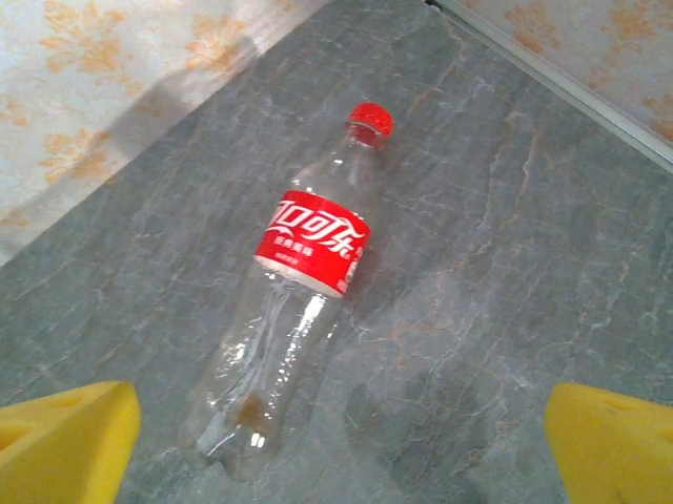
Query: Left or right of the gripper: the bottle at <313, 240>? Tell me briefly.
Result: From what I can see, left.
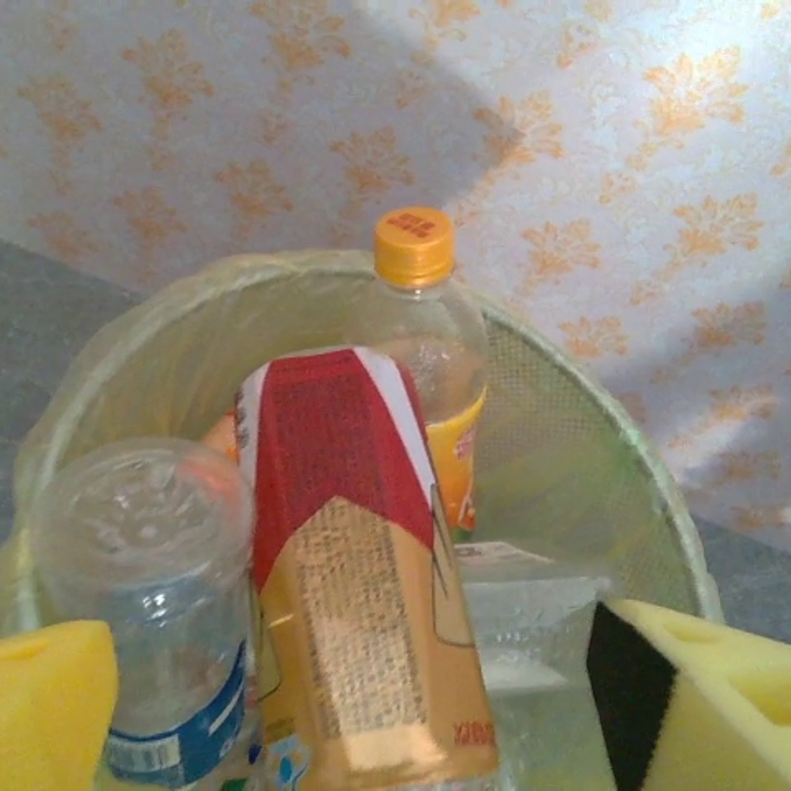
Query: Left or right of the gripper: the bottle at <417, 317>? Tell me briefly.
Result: From what I can see, right.
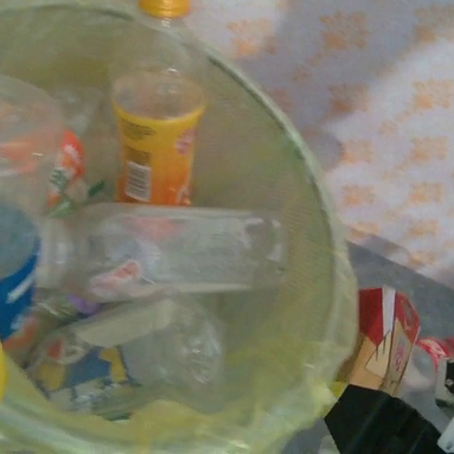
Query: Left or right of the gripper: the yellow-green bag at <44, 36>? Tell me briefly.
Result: From what I can see, left.
